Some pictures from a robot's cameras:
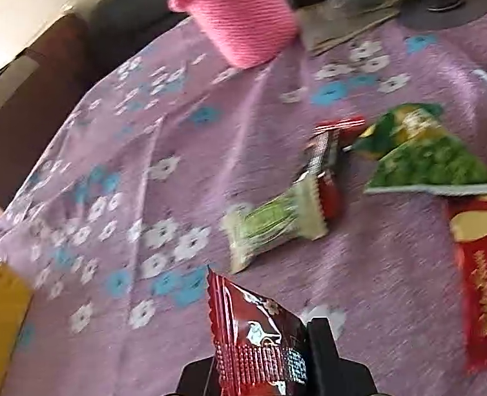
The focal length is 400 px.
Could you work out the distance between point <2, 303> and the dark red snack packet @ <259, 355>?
12.4 in

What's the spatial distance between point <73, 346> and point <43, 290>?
4.0 in

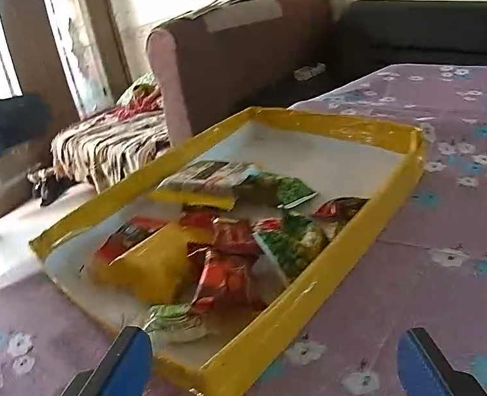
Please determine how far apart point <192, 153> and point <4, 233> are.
104.7 in

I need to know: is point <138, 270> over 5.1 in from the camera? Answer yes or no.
yes

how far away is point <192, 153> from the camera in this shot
17.2 in

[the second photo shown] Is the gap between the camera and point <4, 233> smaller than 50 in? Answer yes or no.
no

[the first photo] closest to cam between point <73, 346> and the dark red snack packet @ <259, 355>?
the dark red snack packet @ <259, 355>

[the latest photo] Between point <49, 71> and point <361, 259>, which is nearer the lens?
point <361, 259>

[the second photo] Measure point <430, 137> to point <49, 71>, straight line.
123.9 in

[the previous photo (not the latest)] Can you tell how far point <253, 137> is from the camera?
10.7 in

